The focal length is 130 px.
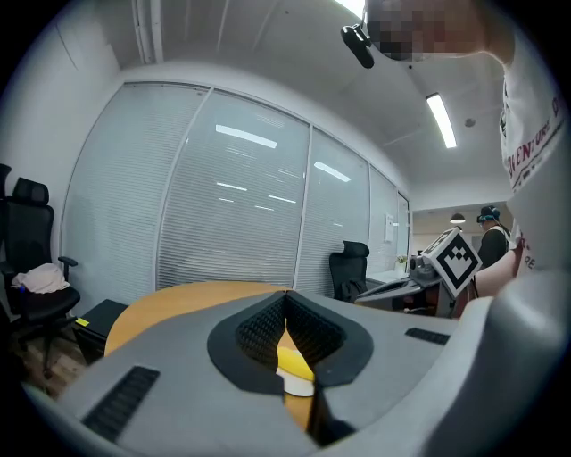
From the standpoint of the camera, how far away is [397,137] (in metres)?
1.99

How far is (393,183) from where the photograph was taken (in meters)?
2.08

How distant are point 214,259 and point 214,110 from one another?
1.25 m

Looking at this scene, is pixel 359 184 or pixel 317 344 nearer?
pixel 317 344

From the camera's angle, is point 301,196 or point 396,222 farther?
point 396,222

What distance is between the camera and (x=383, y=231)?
1.82 m

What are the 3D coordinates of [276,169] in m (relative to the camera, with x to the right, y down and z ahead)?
(-0.076, -0.494, 1.102)

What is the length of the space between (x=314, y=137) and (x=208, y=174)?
114.7cm

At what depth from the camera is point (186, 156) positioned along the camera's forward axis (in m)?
0.80

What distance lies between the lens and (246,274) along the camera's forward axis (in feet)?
3.19

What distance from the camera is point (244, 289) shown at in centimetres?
80.0

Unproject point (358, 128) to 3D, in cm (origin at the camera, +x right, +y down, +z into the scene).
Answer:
(117.0, -157.7, 171.2)

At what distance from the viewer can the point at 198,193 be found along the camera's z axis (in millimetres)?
845

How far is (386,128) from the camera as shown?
2003 millimetres

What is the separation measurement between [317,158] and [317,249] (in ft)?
3.06

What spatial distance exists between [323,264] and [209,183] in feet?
4.01

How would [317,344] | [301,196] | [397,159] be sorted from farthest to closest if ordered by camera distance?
[397,159] → [301,196] → [317,344]
